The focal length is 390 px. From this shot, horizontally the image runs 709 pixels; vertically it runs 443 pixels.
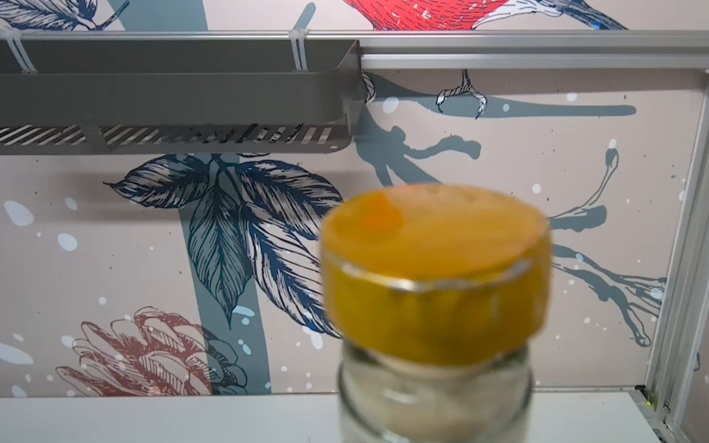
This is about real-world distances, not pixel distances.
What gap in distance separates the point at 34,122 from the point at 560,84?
49.5cm

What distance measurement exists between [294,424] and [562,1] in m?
0.563

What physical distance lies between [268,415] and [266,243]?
0.692 feet

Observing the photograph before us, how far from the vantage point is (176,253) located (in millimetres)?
575

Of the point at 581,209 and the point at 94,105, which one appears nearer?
the point at 94,105

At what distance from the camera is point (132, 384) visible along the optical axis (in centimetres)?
63.5

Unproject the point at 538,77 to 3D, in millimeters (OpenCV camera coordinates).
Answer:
(213, -155, 431)

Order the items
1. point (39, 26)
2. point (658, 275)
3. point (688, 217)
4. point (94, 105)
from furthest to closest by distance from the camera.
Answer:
point (39, 26) > point (658, 275) > point (688, 217) > point (94, 105)

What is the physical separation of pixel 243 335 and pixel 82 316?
0.718 ft

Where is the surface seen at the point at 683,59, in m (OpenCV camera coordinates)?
(0.340, -0.158, 0.360)

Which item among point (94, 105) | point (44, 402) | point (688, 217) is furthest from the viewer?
point (44, 402)

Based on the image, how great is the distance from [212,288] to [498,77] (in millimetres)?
452

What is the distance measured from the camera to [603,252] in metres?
0.463

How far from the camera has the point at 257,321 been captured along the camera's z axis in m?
0.582

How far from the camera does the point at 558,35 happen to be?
1.220 feet

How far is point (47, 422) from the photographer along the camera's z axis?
0.569 metres

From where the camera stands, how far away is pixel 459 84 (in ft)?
1.485

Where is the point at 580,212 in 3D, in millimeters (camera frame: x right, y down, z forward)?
(288, -12, 458)

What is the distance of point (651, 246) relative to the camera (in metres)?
0.448

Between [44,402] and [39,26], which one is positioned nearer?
[39,26]

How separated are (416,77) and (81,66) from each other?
0.340 meters

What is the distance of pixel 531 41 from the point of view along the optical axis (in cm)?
37.7

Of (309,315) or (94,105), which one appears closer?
(94,105)
